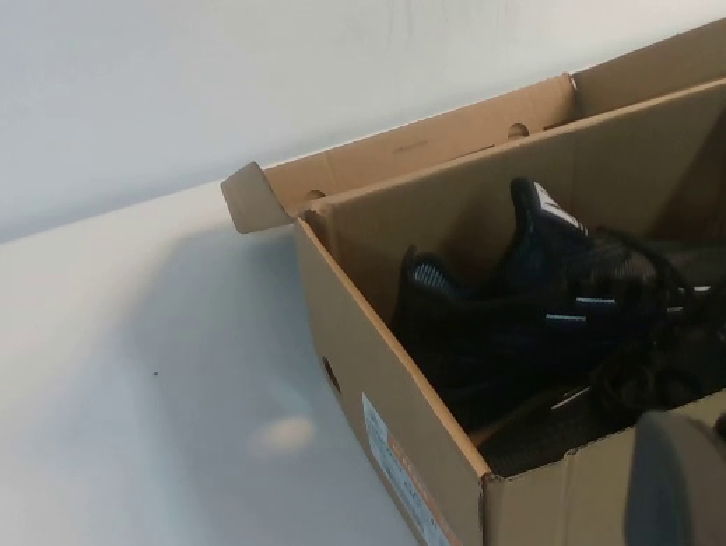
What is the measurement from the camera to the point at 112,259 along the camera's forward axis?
0.674 meters

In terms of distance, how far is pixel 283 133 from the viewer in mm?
771

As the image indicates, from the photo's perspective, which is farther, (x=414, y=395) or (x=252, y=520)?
(x=252, y=520)

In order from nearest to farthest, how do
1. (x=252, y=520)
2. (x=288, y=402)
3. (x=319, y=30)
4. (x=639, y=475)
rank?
(x=639, y=475)
(x=252, y=520)
(x=288, y=402)
(x=319, y=30)

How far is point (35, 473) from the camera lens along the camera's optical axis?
50.6cm

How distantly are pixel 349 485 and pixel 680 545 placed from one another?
413mm

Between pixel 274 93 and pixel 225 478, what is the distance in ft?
1.225

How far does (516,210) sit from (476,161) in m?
0.038

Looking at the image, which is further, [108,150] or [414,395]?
[108,150]

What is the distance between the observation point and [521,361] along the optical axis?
47.5 centimetres

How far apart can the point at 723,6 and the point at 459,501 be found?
0.767m

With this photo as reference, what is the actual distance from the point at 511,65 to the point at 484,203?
0.370 meters

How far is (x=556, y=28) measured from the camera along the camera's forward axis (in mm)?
838

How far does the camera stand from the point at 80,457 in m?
0.512

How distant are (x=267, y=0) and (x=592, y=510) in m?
0.496

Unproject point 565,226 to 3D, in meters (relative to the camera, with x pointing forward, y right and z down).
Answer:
(0.469, 0.112, -0.026)

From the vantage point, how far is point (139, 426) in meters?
0.528

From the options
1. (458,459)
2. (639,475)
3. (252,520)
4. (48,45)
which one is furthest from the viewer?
(48,45)

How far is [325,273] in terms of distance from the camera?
44.1cm

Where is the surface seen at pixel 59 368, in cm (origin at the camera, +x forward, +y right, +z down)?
(57.7, -20.5, 6.5)

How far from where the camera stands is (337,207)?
473mm

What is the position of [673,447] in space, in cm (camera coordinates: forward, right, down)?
(9.8, 3.6, 2.0)

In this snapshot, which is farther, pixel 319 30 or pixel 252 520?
pixel 319 30
